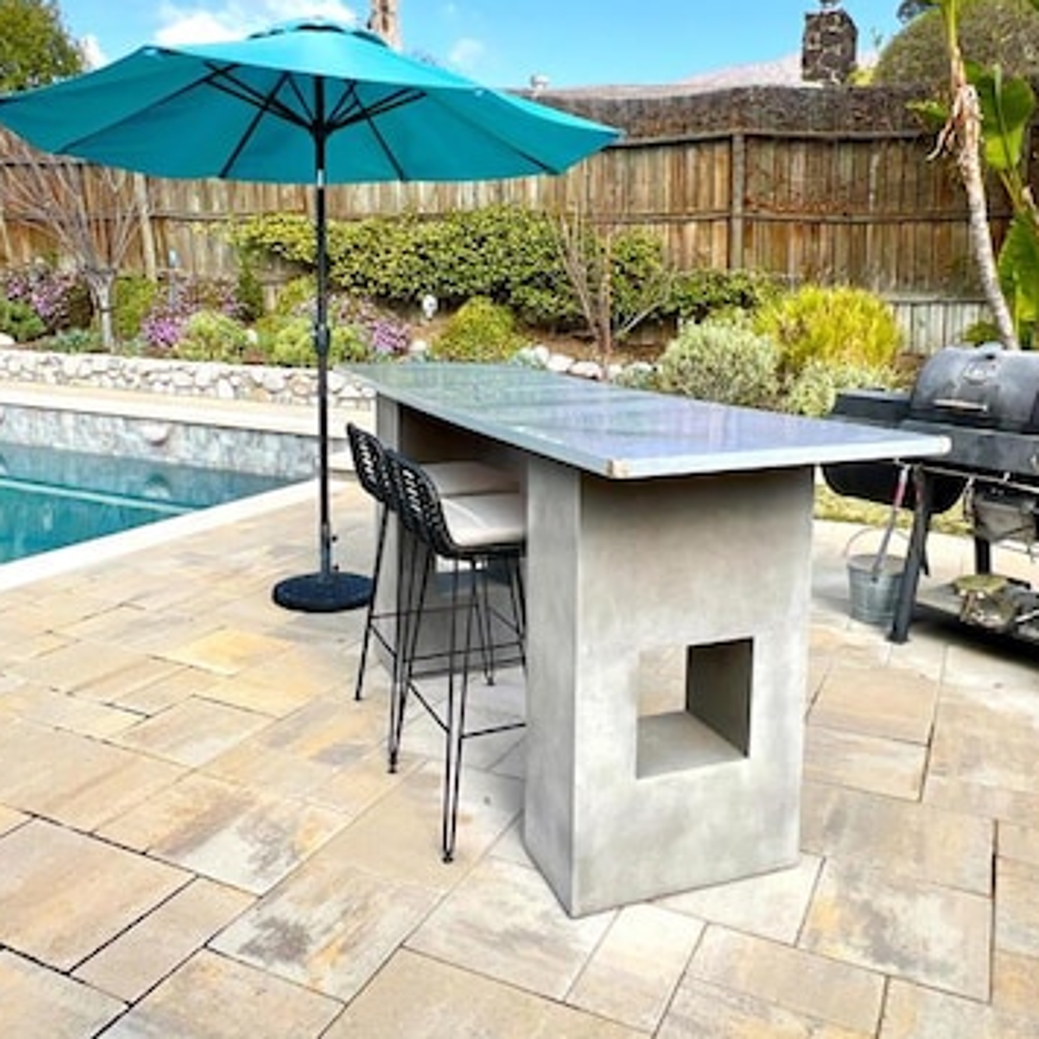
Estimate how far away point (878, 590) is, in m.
3.822
